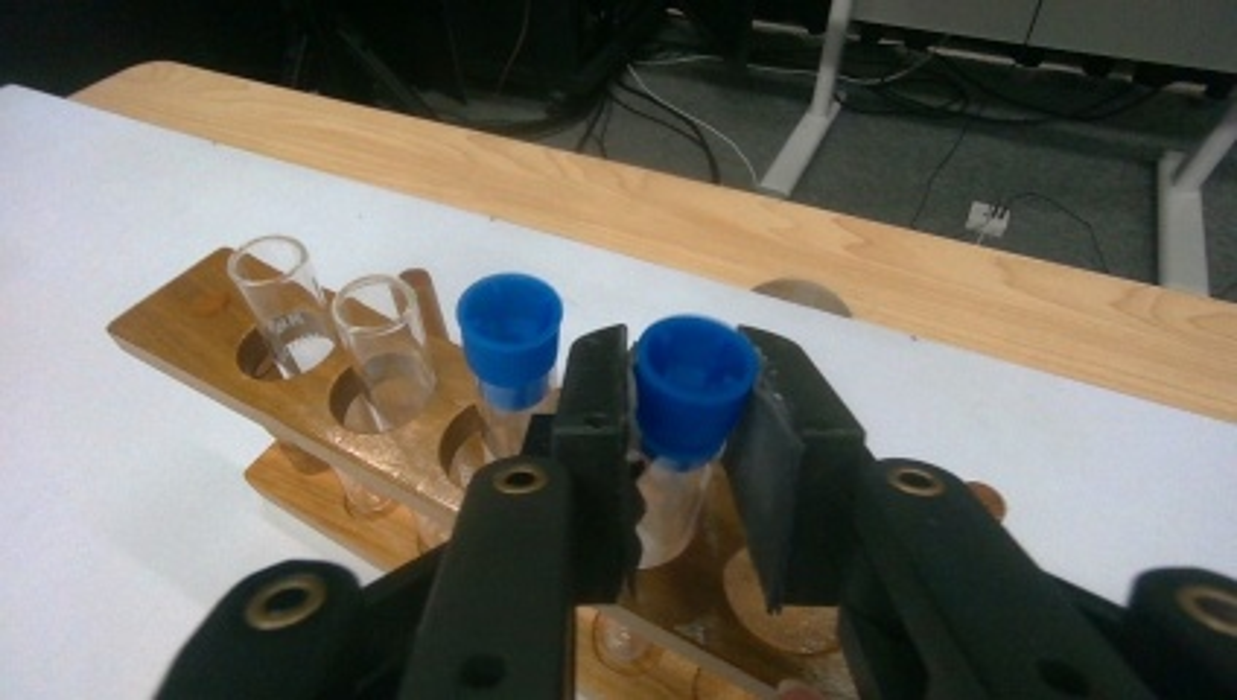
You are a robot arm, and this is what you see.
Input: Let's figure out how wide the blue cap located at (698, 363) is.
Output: 1.3 centimetres
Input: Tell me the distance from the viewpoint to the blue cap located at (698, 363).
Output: The blue cap located at (698, 363) sits about 8.3 centimetres away.
